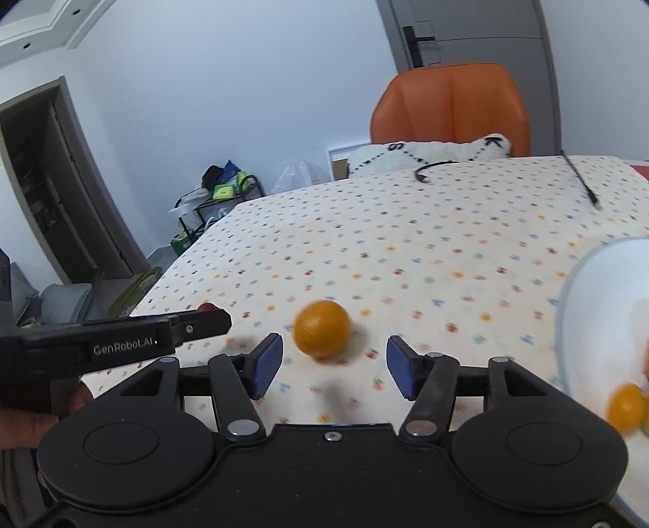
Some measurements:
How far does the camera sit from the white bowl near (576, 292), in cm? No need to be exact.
13 cm.

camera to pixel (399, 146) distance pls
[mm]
779 mm.

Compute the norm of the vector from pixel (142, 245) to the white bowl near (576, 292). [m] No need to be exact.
3.03 m.

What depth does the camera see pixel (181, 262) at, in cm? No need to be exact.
42 cm.

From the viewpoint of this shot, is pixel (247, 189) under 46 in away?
No.

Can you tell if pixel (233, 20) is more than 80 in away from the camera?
No.

